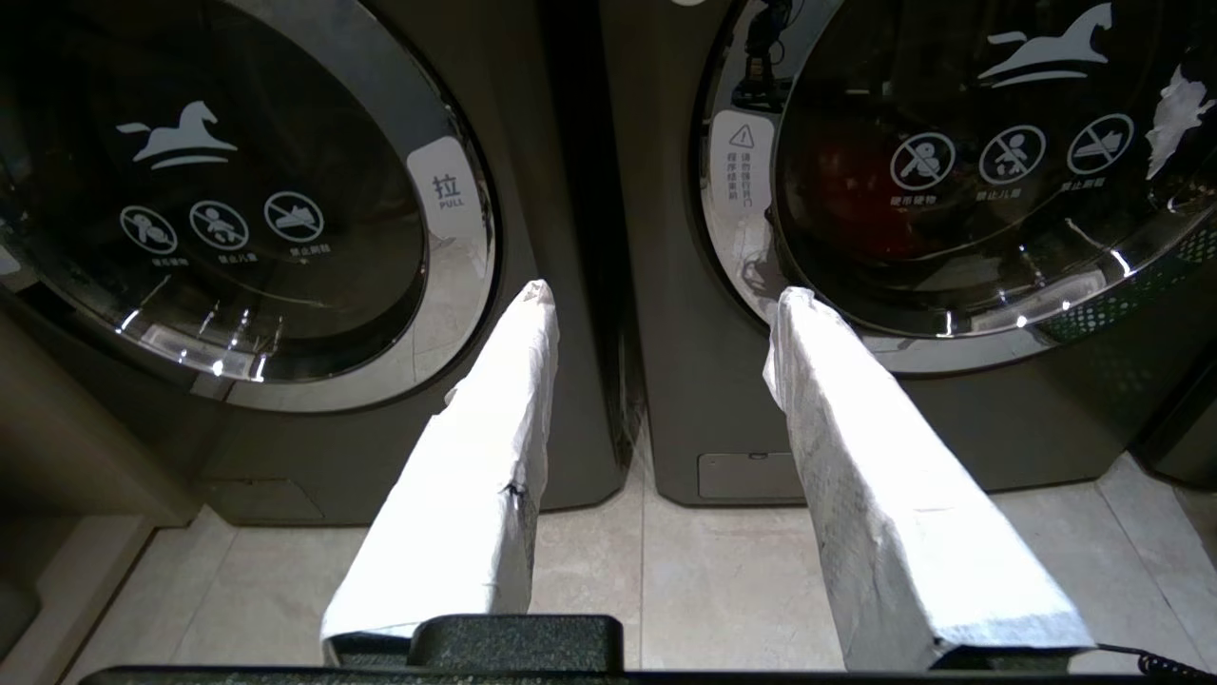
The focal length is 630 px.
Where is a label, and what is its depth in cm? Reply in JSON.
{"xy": [742, 131], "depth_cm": 54.3}
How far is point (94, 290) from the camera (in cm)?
69.0
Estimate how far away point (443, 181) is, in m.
0.588
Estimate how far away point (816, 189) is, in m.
0.584
